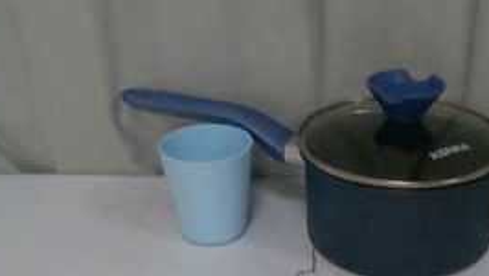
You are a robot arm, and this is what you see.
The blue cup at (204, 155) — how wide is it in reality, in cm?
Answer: About 6.4 cm.
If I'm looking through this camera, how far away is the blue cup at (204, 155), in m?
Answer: The depth is 0.632 m.
